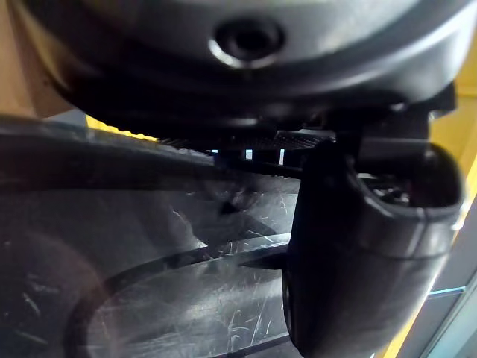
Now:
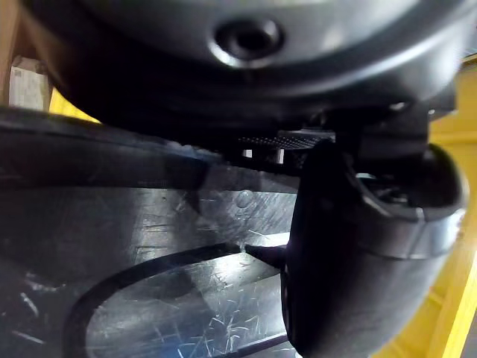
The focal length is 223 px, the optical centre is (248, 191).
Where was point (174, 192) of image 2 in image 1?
moved
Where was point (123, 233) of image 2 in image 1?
moved
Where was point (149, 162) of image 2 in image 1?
moved
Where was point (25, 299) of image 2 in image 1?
moved
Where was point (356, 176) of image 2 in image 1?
on the gripper
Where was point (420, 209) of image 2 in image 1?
on the gripper
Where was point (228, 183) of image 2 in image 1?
moved
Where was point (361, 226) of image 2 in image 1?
on the gripper
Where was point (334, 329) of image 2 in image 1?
on the gripper
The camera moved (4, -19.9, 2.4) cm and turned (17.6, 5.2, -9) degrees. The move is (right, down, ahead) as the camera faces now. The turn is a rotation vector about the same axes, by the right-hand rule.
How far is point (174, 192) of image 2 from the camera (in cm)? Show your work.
Same point in image 1: it moved, so can't triangulate
Estimated depth ≈ 8.0 cm
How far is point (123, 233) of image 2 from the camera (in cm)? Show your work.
Same point in image 1: it moved, so can't triangulate
Estimated depth ≈ 7.6 cm
